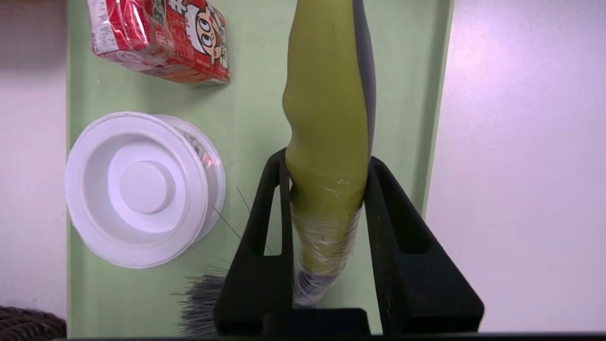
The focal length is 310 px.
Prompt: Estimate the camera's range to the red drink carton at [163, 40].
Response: approx. 14.6 centimetres

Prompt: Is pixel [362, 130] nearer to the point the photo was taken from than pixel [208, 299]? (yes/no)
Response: yes

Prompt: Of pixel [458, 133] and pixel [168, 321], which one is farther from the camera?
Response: pixel [168, 321]

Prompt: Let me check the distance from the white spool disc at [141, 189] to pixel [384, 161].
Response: approx. 17.3 centimetres

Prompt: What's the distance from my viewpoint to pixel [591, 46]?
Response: approx. 19.2 centimetres

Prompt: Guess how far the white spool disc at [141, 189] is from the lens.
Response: approx. 21.7 centimetres

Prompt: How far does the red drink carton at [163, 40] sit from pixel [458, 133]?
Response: approx. 18.8 centimetres

